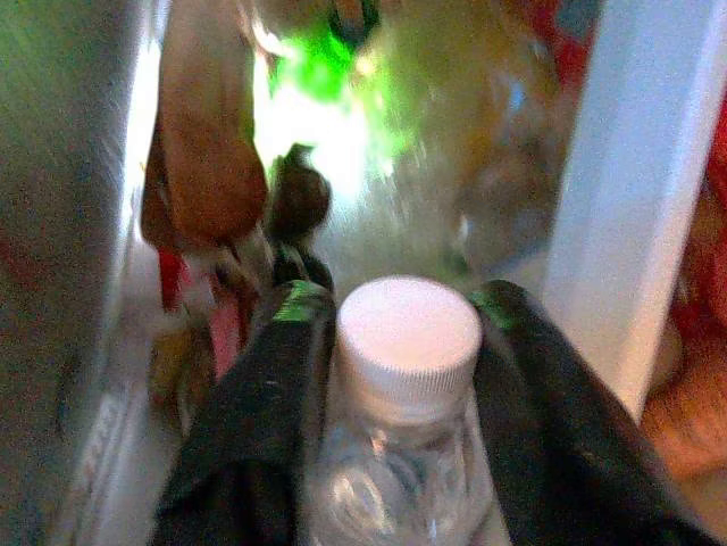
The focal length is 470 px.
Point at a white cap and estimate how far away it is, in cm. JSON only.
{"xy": [410, 332], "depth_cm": 8.6}
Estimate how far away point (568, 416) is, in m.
0.061
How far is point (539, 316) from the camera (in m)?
0.080
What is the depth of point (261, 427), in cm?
6.0
